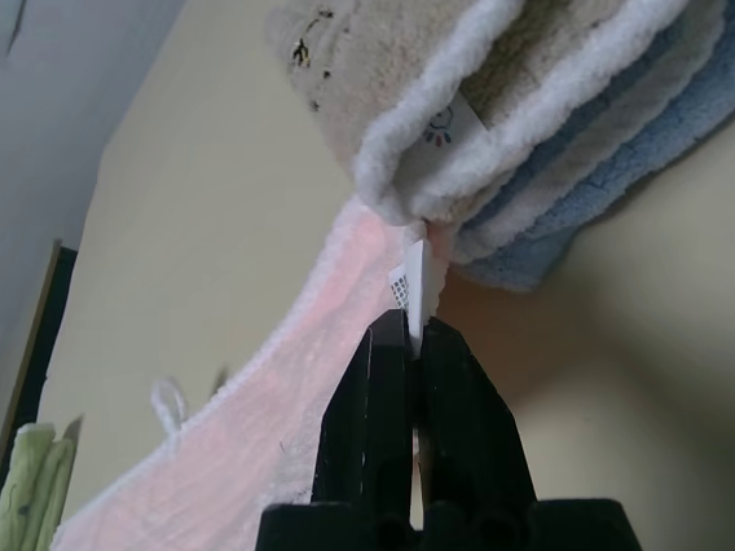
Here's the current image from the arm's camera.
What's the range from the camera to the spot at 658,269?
Along the camera's viewing axis, the spot at 658,269 is 140 millimeters out.

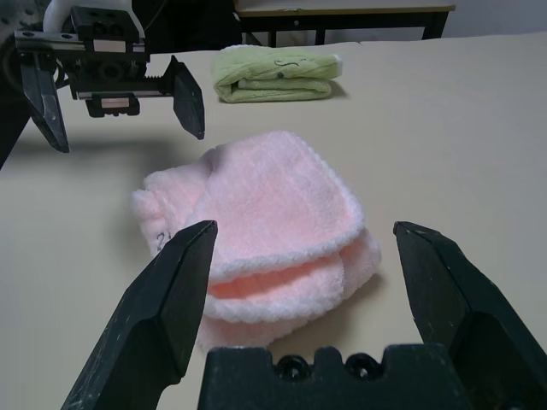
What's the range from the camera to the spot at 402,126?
Along the camera's viewing axis, the spot at 402,126 is 427 millimeters out.

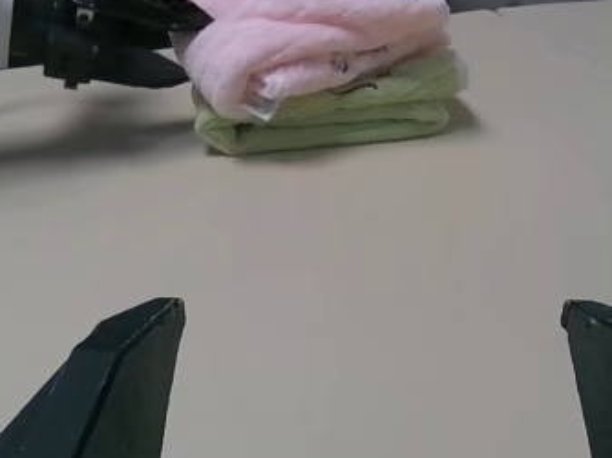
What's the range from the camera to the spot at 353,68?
Along the camera's viewing axis, the spot at 353,68 is 475 millimeters out.

